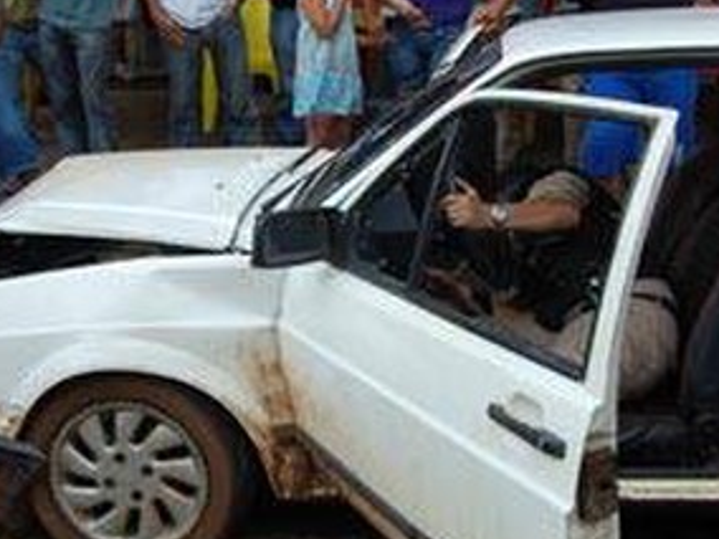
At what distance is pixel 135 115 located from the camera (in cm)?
964

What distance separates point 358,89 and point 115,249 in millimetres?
3604

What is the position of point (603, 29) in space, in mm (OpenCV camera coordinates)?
(583, -574, 3722)

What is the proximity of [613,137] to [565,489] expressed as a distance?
1.22m

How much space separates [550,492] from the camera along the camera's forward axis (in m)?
2.61

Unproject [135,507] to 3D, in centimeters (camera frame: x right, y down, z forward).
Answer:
(-54, 57, 382)

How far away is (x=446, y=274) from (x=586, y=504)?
2.94ft

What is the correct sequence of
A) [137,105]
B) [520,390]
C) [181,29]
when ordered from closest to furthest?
[520,390]
[181,29]
[137,105]

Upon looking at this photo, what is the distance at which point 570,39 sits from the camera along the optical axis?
11.9 ft

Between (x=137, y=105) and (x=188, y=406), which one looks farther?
(x=137, y=105)

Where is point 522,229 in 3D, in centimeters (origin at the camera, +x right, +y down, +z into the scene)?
(37, -9, 352)

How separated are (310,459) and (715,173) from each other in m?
1.27

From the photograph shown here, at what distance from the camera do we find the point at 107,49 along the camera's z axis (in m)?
7.61

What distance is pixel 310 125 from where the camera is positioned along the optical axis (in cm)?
755

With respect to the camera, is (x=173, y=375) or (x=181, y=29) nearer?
(x=173, y=375)

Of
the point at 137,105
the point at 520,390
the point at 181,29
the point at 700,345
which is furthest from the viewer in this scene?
the point at 137,105

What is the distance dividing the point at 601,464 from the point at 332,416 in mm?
976

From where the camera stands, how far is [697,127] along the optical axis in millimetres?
4155

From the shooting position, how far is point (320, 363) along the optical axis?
3.44m

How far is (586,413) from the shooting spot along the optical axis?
8.44ft

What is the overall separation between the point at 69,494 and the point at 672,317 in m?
1.51

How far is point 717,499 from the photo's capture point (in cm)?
347

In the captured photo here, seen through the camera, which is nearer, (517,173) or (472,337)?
(472,337)
